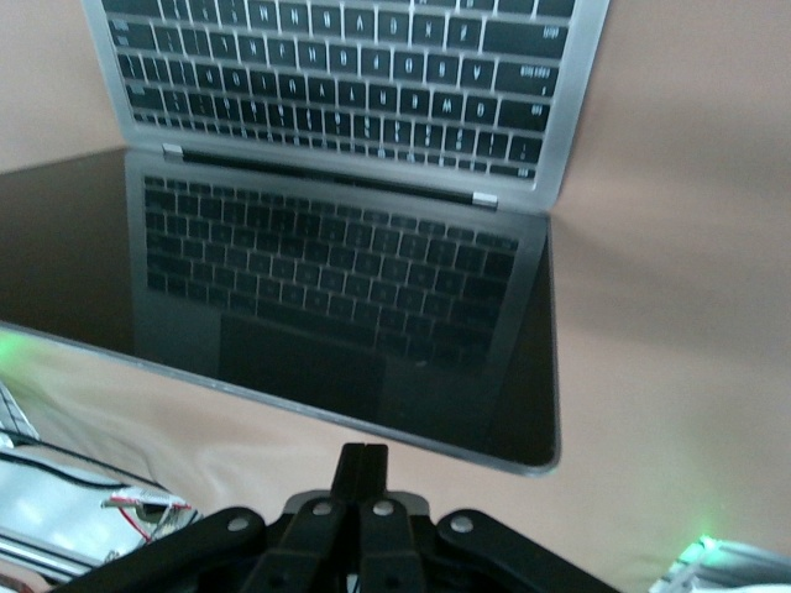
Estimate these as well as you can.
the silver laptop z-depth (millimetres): 280
